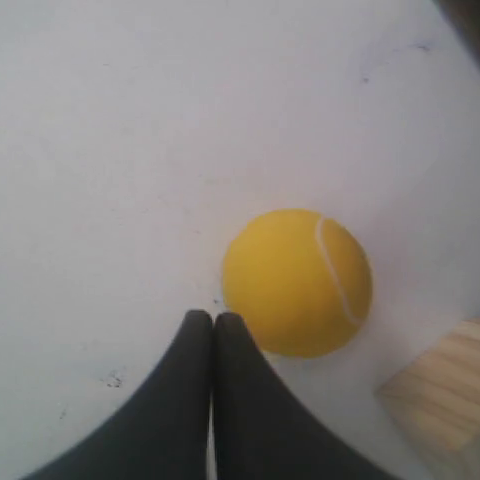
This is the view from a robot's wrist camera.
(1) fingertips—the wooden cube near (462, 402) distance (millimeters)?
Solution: About 118 mm.
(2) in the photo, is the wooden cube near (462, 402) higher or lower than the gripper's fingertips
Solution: Lower.
